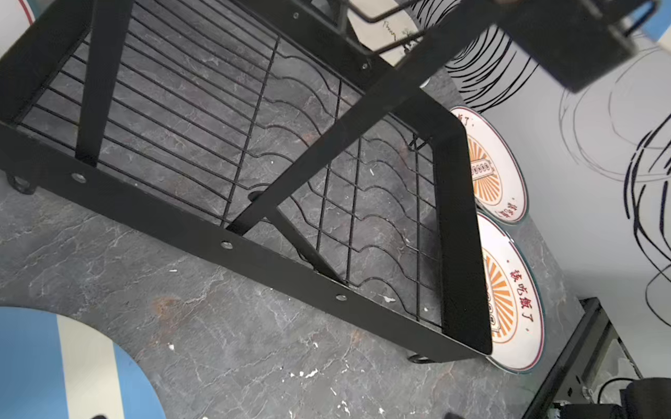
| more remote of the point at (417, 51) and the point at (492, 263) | The point at (492, 263). |
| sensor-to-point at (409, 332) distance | 30.1 cm. |
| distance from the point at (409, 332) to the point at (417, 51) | 23.2 cm. |
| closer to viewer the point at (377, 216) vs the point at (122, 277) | The point at (122, 277). |
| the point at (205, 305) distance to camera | 25.8 cm. |
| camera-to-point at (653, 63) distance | 58.6 cm. |
